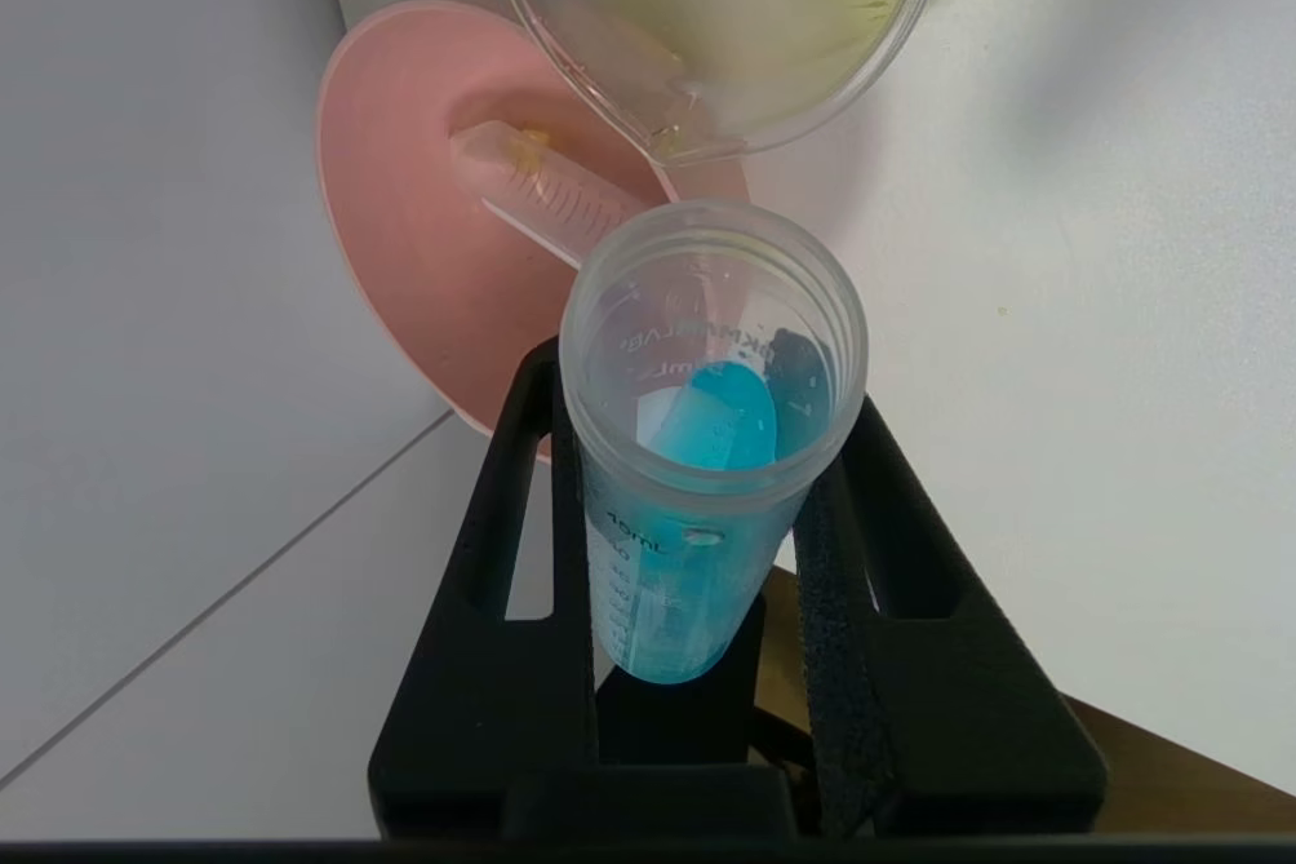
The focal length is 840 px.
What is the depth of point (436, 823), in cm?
6.8
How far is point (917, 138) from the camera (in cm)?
23.4
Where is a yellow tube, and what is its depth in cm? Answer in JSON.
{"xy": [555, 194], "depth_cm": 27.1}
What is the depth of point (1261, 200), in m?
0.20
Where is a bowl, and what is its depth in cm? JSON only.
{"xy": [400, 218], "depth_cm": 29.7}
